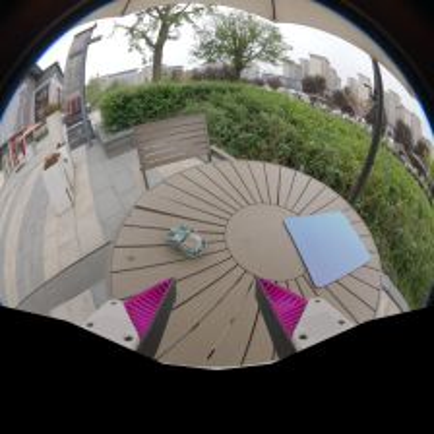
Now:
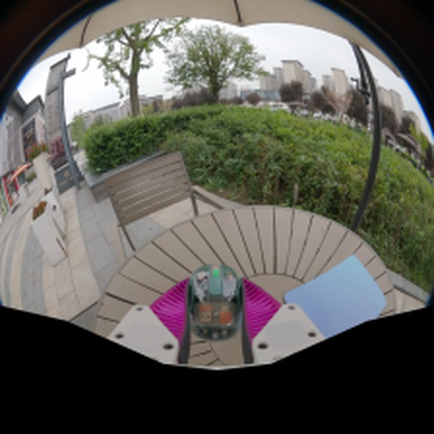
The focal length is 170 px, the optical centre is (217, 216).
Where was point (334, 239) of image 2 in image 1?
[326, 197]
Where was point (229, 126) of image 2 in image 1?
[248, 104]
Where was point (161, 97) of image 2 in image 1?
[181, 68]
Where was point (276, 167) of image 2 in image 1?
[286, 147]
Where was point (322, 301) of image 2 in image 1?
[313, 231]
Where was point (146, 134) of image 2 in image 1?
[165, 99]
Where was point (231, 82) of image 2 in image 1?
[255, 64]
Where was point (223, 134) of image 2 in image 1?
[241, 110]
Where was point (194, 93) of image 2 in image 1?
[216, 69]
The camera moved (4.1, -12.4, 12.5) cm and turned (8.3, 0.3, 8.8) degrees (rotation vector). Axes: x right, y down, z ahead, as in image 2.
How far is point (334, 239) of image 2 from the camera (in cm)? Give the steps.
Same point in image 1: (326, 197)
Lens distortion: too large to triangulate
Depth ≈ 42.3 cm
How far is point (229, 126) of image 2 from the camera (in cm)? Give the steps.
Same point in image 1: (248, 104)
Lens distortion: too large to triangulate
Depth ≈ 249.5 cm
